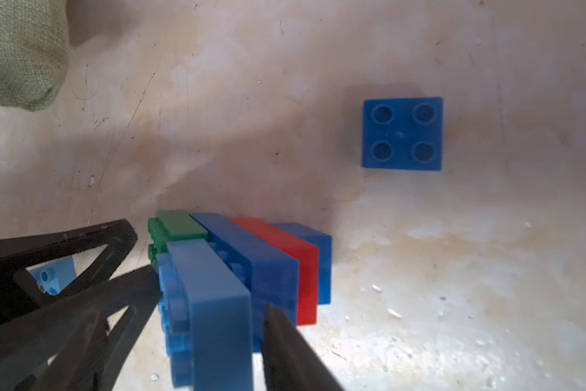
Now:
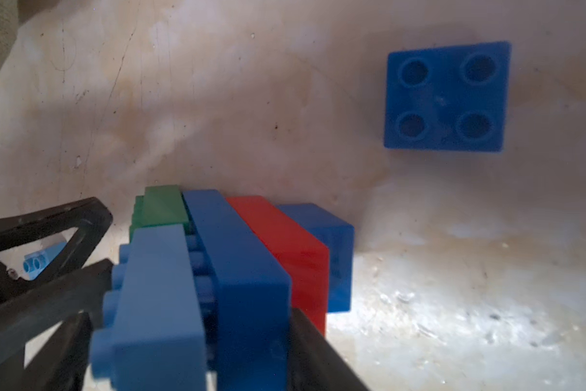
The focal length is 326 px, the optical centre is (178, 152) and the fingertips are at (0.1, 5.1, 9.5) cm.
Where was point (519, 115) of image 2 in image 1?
[450, 148]
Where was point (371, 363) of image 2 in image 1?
[353, 345]
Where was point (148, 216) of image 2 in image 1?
[173, 230]
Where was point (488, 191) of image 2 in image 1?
[433, 202]
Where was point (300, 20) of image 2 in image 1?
[296, 73]
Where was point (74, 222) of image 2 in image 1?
[107, 239]
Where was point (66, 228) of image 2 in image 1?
[99, 244]
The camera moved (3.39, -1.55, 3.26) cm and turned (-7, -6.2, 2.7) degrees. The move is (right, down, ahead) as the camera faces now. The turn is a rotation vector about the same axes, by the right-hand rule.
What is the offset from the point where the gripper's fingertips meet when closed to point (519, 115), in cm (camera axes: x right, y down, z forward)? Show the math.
In image 1: (450, 148)
Lens distortion: small
Corrected for the turn = (450, 148) rotated by (7, 6.2, -2.7) degrees = (518, 90)
Shift in y = 90 - 115 = -25 px
Pixels from centre = 90 - 152 = -62 px
Depth = (focal length · move down - pixels from centre · move ahead) / shift = (326 · (-1.55) - (-62) · 3.26) / (-25) = (-505.3 - (-202.12)) / (-25) = -303.18 / (-25) = 12.1 cm
Right of the camera = (x - centre x) · depth / focal length = (519 - 178) · 12.1 / 326 = 12.7 cm
Down from the camera = (y - centre y) · depth / focal length = (115 - 152) · 12.1 / 326 = -1.4 cm
Offset = (right, down, depth) - fingertips = (12.7, -1.4, 12.1) - (0.1, 5.1, 9.5) = (12.6, -6.5, 2.6) cm
Would the fingertips close on that exact spot? no
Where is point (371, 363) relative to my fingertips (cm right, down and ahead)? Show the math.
In image 1: (353, 345)
Lens distortion: small
Corrected for the turn = (353, 345) rotated by (7, 6.2, -2.7) degrees = (397, 296)
Shift in y = 296 - 363 = -67 px
Pixels from centre = 296 - 152 = 144 px
Depth = (focal length · move down - pixels from centre · move ahead) / shift = (326 · (-1.55) - 144 · 3.26) / (-67) = (-505.3 - 469.44) / (-67) = -974.74 / (-67) = 14.5 cm
Right of the camera ≈ 8.5 cm
Down from the camera ≈ 8.8 cm
Offset = (right, down, depth) - fingertips = (8.5, 8.8, 14.5) - (0.1, 5.1, 9.5) = (8.4, 3.7, 5.0) cm
Would the fingertips close on that exact spot? no
